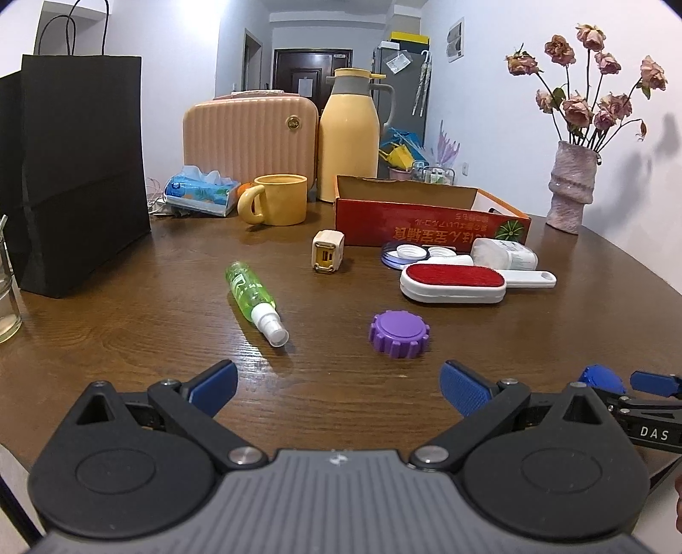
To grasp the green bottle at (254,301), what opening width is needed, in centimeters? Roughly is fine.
3 centimeters

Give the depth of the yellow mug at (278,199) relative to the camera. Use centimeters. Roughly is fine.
Close to 52 centimeters.

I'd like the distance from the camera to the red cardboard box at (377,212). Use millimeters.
Somewhere near 447 millimeters.

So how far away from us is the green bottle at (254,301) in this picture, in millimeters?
I'd say 280 millimeters.

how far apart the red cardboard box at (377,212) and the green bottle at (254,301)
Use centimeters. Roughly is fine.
Close to 24 centimeters.

